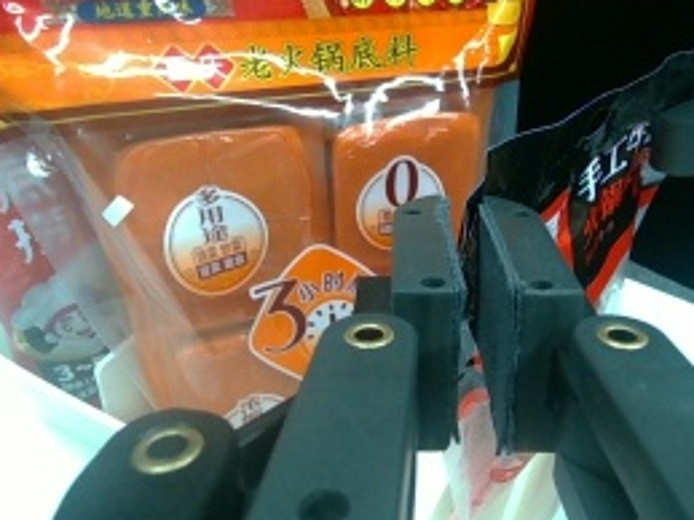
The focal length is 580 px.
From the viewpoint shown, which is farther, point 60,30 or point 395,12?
point 395,12

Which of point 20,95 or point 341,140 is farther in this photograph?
point 341,140

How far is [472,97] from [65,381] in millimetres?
190

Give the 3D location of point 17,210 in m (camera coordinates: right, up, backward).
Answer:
(-0.106, 0.016, -0.203)

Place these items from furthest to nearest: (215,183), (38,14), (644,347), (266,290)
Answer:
(266,290) → (215,183) → (38,14) → (644,347)

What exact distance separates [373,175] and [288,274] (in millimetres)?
47

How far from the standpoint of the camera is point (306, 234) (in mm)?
211

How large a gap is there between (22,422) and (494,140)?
0.778 ft

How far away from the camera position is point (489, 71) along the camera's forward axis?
0.209 metres

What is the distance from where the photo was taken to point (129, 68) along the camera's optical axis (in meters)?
0.174

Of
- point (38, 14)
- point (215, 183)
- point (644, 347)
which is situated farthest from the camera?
point (215, 183)

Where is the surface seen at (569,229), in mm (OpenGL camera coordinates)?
(56, 8, -139)

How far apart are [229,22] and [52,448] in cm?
19.6

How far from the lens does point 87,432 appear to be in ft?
0.796

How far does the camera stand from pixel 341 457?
2.19 inches

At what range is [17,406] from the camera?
10.97 inches

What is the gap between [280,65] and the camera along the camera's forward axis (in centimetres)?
18.7

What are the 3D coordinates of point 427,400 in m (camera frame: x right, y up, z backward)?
(0.012, -0.021, -0.084)

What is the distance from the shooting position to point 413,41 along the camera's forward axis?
0.649 ft

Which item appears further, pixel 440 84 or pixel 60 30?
pixel 440 84

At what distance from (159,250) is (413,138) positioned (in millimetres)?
94

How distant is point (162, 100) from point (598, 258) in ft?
0.437

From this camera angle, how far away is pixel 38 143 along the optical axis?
0.175m
